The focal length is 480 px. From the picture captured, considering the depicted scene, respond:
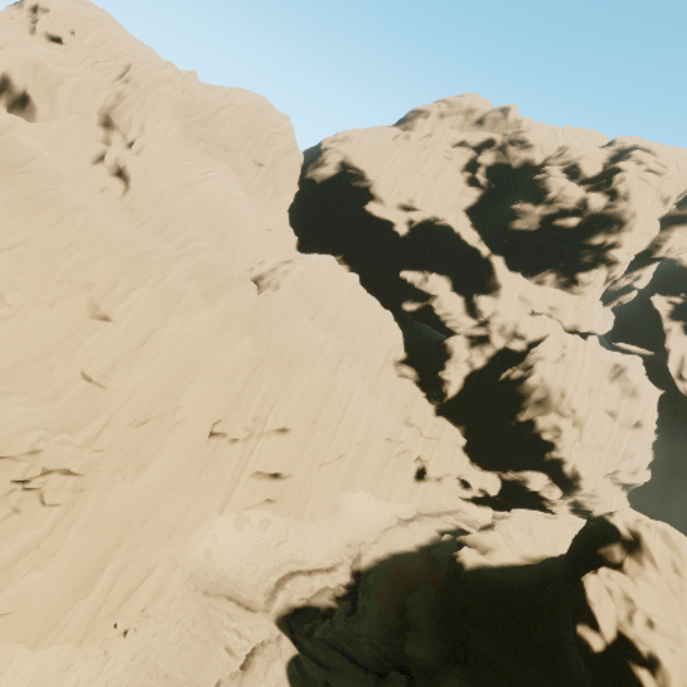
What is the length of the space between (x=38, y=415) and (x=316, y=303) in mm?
22368

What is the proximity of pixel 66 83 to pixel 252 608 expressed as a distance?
3623cm

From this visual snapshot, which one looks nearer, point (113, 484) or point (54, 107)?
point (113, 484)

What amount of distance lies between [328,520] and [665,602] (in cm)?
1932

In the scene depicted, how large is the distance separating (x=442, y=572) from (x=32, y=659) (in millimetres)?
19942

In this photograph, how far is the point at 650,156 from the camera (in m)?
42.4

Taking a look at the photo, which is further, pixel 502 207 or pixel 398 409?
pixel 502 207

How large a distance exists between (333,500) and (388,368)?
14.2 metres

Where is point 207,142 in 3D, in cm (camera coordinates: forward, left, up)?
(3974, 1151, 1721)

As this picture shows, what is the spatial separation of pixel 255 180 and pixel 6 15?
84.6 feet

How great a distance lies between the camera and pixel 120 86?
35.9 m

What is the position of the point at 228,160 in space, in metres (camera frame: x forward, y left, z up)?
(42.60, 10.41, 16.78)

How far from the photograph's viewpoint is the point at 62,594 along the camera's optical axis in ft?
59.9

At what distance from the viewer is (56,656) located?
56.9 feet

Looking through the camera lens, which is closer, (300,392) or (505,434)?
(300,392)

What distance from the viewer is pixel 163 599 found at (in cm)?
2036

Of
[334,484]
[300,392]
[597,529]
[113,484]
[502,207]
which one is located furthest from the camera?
[502,207]

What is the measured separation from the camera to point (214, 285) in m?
26.7

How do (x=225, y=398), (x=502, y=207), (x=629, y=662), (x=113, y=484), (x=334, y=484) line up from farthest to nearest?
(x=502, y=207) > (x=334, y=484) > (x=225, y=398) > (x=113, y=484) > (x=629, y=662)

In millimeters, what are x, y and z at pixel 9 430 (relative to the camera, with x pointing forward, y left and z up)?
(16955, 11064, -2762)

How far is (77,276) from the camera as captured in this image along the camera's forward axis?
854 inches

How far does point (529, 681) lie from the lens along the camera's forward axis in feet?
64.8

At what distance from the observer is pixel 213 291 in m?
26.3
